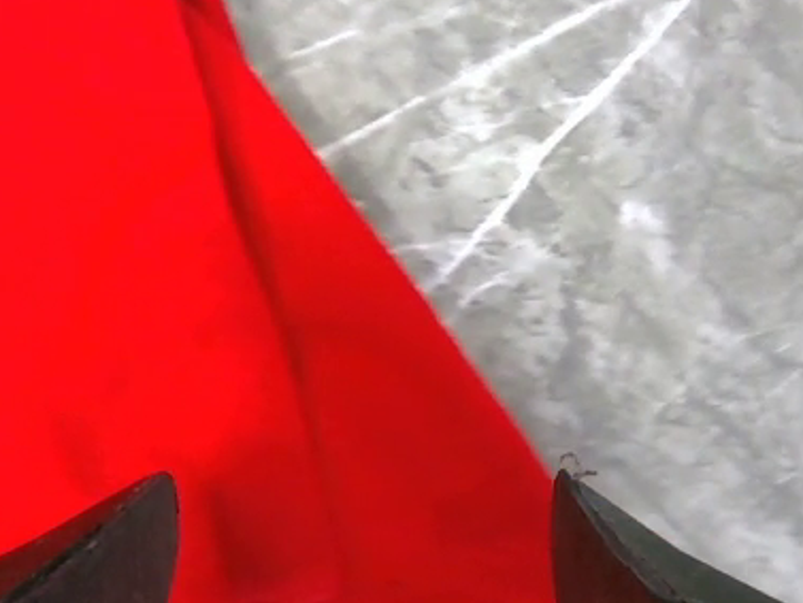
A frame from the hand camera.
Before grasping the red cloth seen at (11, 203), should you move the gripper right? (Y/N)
N.

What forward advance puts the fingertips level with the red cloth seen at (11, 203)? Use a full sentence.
Ignoring sideways offset, the red cloth seen at (11, 203) is ahead of the fingertips along the gripper's axis by 0.040 metres.

